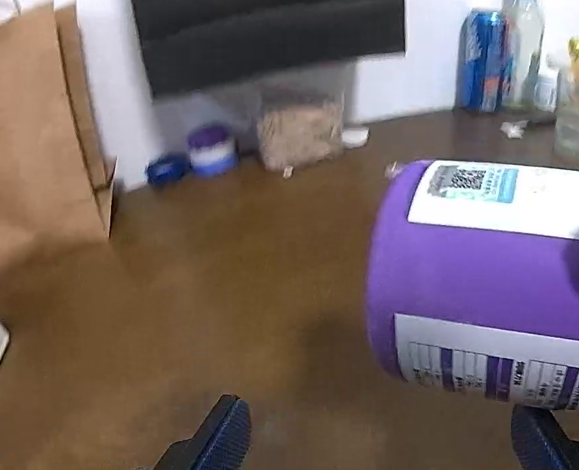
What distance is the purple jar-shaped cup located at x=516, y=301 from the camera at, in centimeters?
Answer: It's 6.9 centimeters away.
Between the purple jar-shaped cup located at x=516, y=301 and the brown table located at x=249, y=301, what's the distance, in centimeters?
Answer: Around 24.3 centimeters, point to point.
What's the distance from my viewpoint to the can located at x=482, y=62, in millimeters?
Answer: 512 millimeters.
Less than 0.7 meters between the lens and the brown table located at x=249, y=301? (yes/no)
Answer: Yes.
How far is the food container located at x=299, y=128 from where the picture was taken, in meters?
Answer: Somewhere near 0.438 meters.
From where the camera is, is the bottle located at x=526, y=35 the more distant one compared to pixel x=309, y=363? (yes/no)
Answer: Yes.
